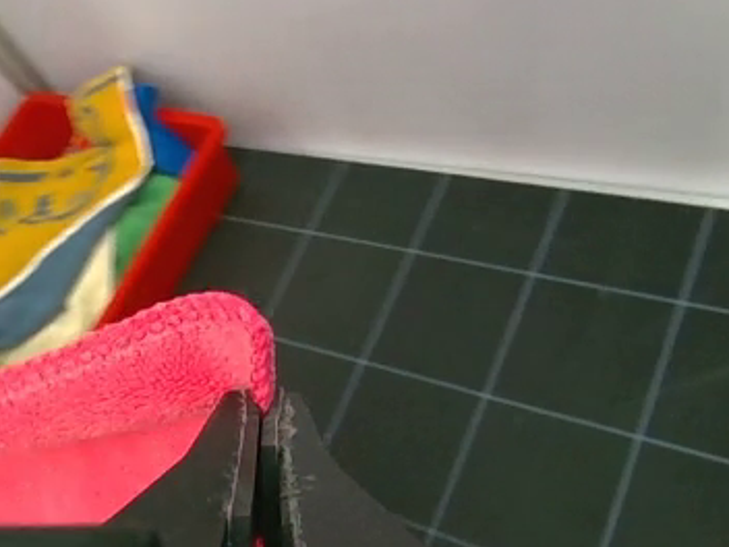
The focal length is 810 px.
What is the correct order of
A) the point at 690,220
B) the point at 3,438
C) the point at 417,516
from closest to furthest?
the point at 3,438, the point at 417,516, the point at 690,220

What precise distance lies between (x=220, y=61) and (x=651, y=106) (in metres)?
0.370

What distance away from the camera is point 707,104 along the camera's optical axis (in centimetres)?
58.2

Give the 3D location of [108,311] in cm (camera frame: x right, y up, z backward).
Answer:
(-21.7, -3.2, -66.8)

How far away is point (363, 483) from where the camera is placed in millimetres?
603

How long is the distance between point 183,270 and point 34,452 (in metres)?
0.602

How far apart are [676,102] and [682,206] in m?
0.093

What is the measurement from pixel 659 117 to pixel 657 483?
25.6 centimetres

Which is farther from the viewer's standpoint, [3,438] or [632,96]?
[632,96]

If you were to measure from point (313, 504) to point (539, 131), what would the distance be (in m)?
0.607

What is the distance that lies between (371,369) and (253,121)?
29.8 centimetres

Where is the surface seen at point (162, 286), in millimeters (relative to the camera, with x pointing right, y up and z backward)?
(-185, -12, -727)

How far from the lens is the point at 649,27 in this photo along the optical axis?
0.545 m

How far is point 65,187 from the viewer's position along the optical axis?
0.789 meters

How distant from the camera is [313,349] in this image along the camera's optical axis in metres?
0.679

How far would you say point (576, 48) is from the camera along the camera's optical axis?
0.581m

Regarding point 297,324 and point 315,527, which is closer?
point 315,527

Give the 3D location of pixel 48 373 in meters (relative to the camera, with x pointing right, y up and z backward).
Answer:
(-0.062, -0.020, -0.153)

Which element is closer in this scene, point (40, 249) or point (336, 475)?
point (336, 475)

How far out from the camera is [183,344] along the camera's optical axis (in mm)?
143

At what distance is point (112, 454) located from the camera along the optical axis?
164mm

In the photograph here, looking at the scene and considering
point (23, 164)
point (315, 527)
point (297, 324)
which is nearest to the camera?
point (315, 527)

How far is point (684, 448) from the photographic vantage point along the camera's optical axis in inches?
21.72
